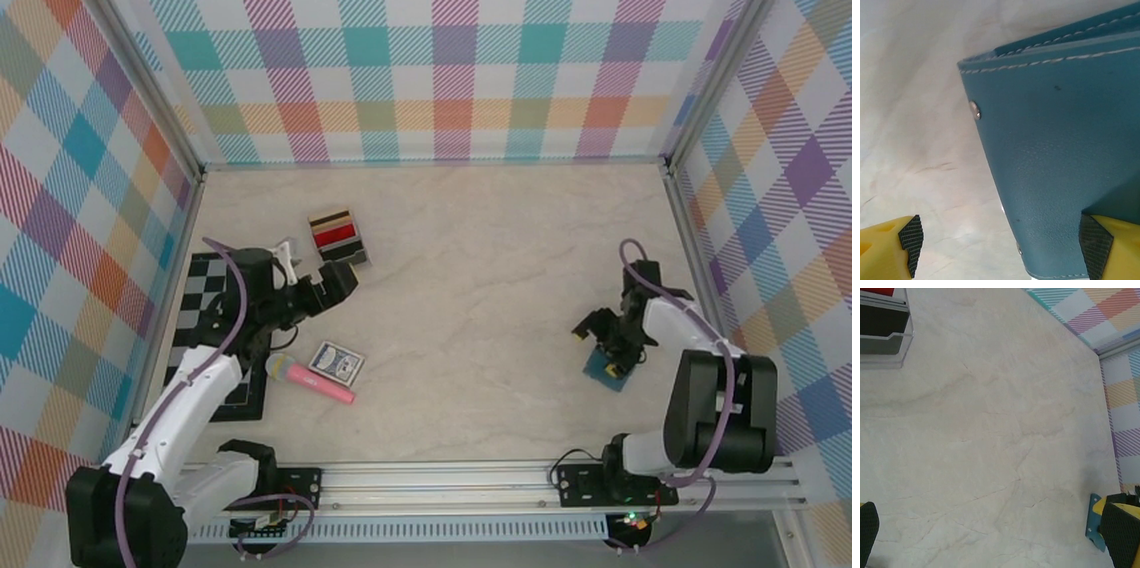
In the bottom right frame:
(1) Would you say the spot at (1075, 538) or the spot at (1133, 533) is farther from the camera? Return JSON.
Solution: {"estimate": "spot at (1075, 538)"}
(2) Would you say the spot at (1002, 315) or the spot at (1136, 395) is farther from the camera? Return JSON.
Solution: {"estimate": "spot at (1136, 395)"}
(3) Would you say the spot at (1098, 373) or the spot at (1037, 330) is farther from the camera? Return JSON.
Solution: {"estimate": "spot at (1098, 373)"}
(4) camera to the spot at (1011, 515) distance pls
Use cm. Return JSON.
Solution: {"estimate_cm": 35.2}
(5) Next, the distance between the spot at (1037, 330) and the spot at (1133, 533). Use cm. Return JSON.
Solution: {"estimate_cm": 52.9}
(6) distance the spot at (1011, 515) and the spot at (1075, 538)
Use cm. Return JSON.
Solution: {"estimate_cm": 19.9}
(7) what's the real distance the spot at (1136, 395) to the spot at (1098, 373)
Use cm. Return JSON.
Solution: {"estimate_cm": 15.0}
